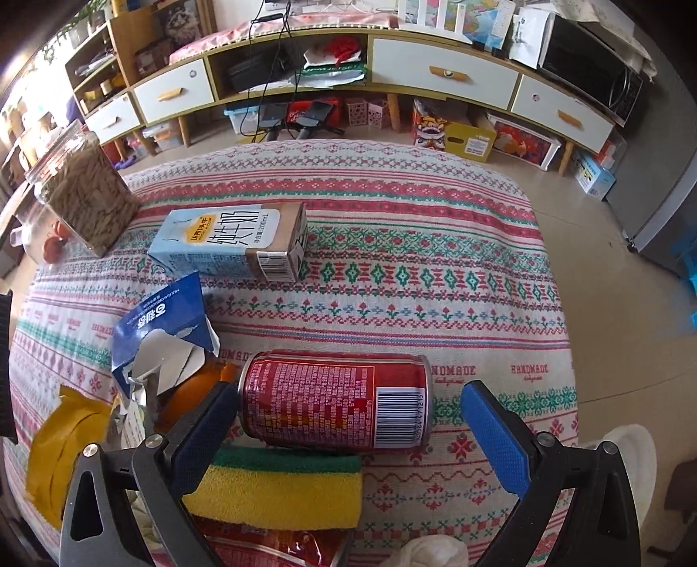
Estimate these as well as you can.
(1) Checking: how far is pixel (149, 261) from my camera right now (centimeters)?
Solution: 19.7 cm.
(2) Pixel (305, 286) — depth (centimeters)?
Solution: 18.6 cm.
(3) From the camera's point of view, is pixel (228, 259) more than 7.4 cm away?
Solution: Yep.
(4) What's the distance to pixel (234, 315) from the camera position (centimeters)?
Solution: 17.8 cm.
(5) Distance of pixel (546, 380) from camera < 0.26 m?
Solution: Yep.
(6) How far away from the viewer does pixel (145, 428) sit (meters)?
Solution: 0.084 m.
